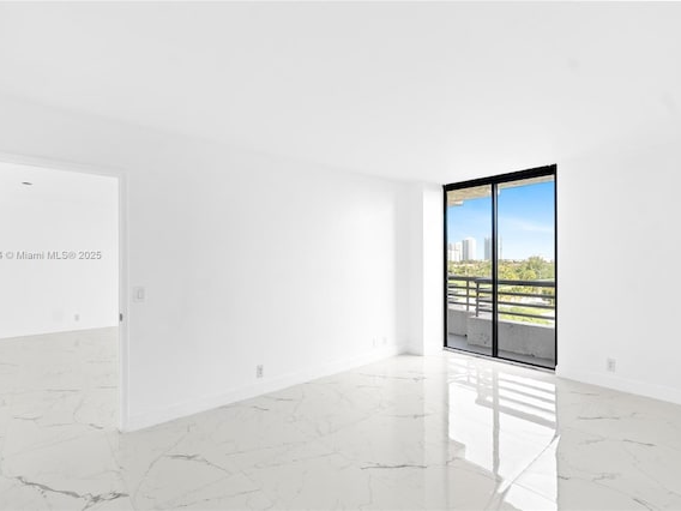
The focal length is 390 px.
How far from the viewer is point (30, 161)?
2.59 meters

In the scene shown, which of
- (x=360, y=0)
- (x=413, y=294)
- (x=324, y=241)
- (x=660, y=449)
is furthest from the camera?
(x=413, y=294)

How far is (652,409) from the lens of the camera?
3534 millimetres

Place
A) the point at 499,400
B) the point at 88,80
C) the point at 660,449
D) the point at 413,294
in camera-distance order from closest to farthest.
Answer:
the point at 88,80, the point at 660,449, the point at 499,400, the point at 413,294

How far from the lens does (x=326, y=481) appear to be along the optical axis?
2.39 m

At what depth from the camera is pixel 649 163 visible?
3.83 meters

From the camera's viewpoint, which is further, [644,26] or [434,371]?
[434,371]

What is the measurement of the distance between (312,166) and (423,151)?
1.22m

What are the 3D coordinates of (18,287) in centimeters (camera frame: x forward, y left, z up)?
(640, 534, -53)

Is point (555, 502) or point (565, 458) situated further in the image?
point (565, 458)

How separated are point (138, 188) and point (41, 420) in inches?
82.6

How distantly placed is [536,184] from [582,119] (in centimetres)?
212

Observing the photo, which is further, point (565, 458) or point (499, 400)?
point (499, 400)

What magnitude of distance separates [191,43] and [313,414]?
2.86 metres

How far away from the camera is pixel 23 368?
4.65 m

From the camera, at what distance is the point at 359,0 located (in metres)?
1.60

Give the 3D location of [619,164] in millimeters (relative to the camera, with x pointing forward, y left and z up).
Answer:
(4006, -2773, 901)

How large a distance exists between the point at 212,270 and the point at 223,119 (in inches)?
51.6

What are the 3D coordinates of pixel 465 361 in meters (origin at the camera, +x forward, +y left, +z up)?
(5.07, -1.59, -1.35)

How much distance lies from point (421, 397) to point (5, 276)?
6.91m

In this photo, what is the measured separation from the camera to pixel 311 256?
4.33 metres

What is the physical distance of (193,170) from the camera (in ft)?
11.0

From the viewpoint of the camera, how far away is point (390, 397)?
3.81 meters
